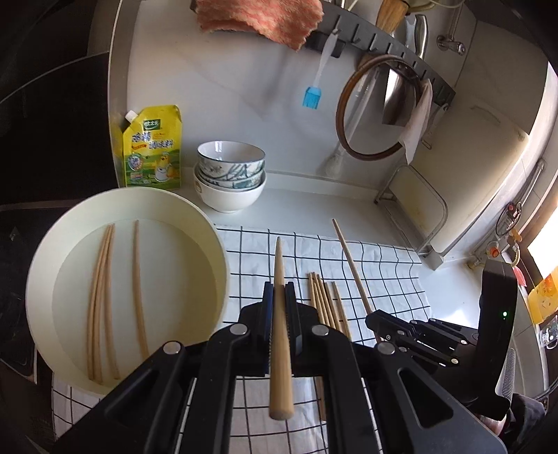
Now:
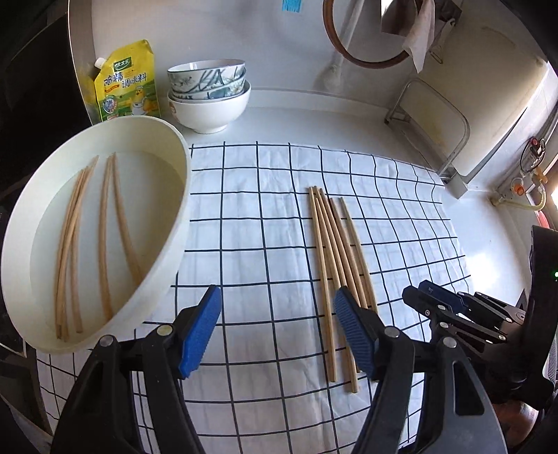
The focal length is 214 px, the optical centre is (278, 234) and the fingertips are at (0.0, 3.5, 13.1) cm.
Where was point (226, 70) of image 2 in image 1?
[251, 165]
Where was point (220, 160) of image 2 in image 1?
[238, 244]
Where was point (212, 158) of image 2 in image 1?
[231, 241]
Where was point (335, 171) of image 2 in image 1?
[330, 258]
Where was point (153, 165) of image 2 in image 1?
[179, 238]
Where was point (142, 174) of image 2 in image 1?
[168, 245]
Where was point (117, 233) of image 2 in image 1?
[152, 298]
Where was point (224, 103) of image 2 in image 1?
[245, 193]
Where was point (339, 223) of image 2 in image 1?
[331, 303]
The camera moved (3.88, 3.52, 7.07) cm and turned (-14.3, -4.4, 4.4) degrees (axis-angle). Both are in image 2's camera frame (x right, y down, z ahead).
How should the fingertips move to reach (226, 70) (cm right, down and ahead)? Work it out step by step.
In image 1: (251, 165)
Lens distortion: too large to triangulate
Depth by eye ≈ 21.2 cm
Right of the camera ≈ -6.8 cm
Down from the camera ≈ -21.4 cm
From the fingertips = (right, down, depth) - fingertips = (-6.8, -21.4, 21.2) - (0.0, 3.5, 13.1) = (-6.8, -24.9, 8.1) cm
Between the fingers? no
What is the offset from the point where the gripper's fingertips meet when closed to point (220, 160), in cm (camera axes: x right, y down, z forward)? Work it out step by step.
In image 1: (238, 244)
Lens distortion: too large to triangulate
Depth by eye ≈ 27.7 cm
Right of the camera ≈ -8.0 cm
Down from the camera ≈ -10.3 cm
From the fingertips = (right, down, depth) - fingertips = (-8.0, -10.3, 27.7) - (0.0, 3.5, 13.1) = (-8.0, -13.8, 14.6) cm
Between the fingers? no
